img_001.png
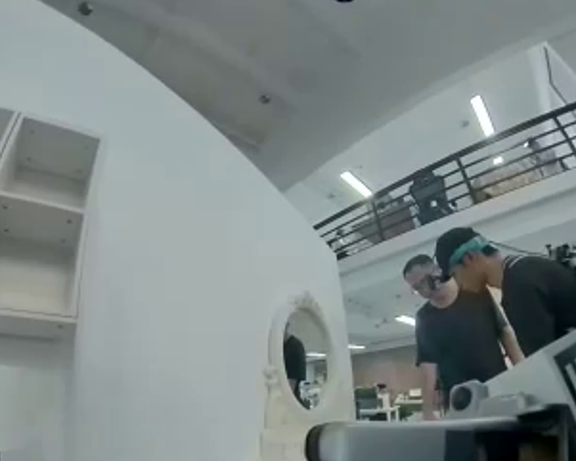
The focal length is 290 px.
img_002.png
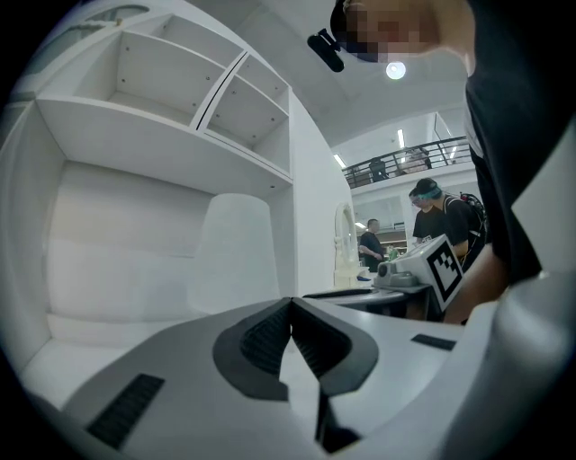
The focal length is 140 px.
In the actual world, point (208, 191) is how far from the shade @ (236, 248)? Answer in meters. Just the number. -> 0.37
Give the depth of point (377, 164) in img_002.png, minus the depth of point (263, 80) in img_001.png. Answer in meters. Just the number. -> -1.24
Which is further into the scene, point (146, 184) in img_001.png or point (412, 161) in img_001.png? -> point (412, 161) in img_001.png
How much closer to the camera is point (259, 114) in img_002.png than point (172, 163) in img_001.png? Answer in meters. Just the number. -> 0.94
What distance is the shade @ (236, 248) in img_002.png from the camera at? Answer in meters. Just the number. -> 0.18
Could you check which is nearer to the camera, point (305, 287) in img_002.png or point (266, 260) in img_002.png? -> point (266, 260) in img_002.png
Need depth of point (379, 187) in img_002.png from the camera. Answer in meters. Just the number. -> 3.30
